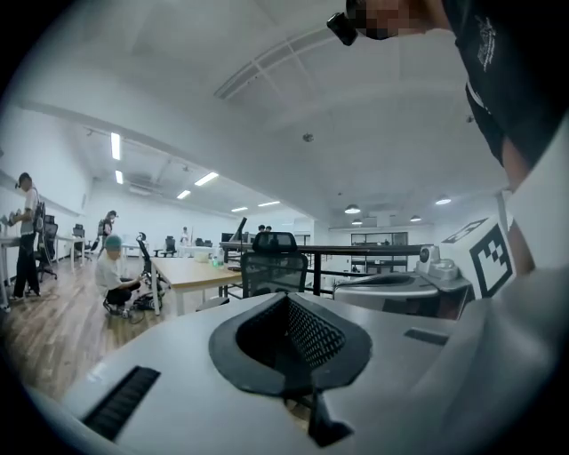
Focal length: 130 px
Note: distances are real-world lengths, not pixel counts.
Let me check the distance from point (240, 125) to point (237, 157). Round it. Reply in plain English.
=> Estimated: 0.6 m.
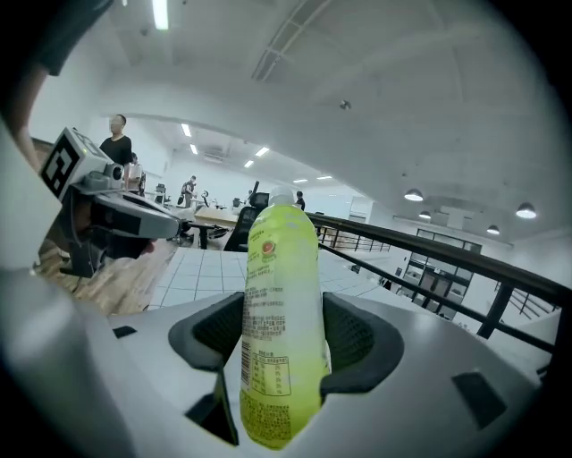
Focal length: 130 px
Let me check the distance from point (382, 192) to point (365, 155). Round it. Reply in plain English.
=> Estimated: 1.8 m.
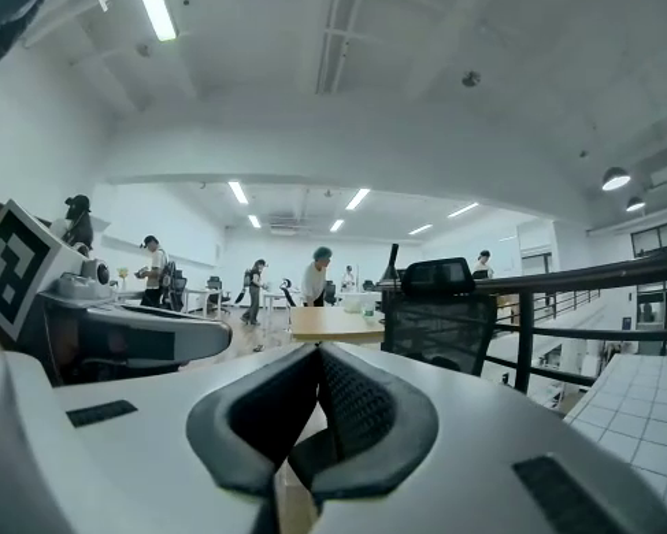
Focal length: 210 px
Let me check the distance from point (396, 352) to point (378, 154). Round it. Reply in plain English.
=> Estimated: 2.2 m.
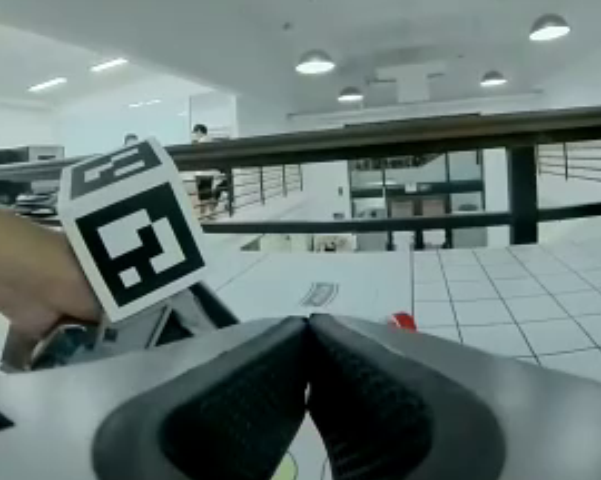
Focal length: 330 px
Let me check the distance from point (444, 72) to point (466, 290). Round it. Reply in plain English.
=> Estimated: 6.5 m.
